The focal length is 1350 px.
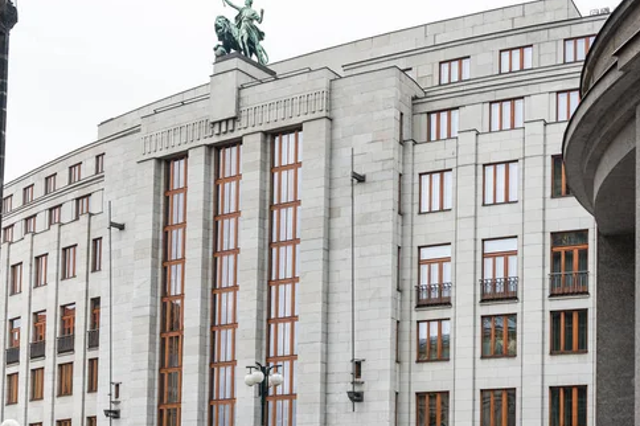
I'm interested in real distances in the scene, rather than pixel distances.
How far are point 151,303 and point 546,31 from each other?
74.2ft

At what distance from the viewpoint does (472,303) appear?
5583cm

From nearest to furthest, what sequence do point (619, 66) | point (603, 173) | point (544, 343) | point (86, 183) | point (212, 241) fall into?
point (619, 66) → point (603, 173) → point (544, 343) → point (212, 241) → point (86, 183)

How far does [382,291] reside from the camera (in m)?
57.0

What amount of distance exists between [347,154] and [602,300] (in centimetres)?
4047

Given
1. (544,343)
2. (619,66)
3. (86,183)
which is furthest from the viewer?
(86,183)

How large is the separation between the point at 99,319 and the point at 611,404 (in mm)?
53536

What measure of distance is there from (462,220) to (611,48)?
133ft

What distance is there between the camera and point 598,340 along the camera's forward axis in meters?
19.1

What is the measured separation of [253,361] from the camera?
60158 mm

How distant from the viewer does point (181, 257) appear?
213ft

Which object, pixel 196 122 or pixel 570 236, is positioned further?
pixel 196 122

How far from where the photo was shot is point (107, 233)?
70772mm

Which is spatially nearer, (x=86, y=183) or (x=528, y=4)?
(x=528, y=4)

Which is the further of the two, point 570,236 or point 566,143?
point 570,236

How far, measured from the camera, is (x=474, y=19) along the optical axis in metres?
64.1

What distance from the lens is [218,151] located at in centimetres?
6462

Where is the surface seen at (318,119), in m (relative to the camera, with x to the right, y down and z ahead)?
(-0.09, -4.15, 60.27)

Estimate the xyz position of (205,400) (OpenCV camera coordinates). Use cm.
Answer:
(-528, 864, 6234)

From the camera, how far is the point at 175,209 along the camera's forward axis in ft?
216

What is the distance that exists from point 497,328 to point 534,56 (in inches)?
499

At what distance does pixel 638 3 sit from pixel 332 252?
44082 mm

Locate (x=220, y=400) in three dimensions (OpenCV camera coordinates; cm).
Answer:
(-459, 860, 6203)
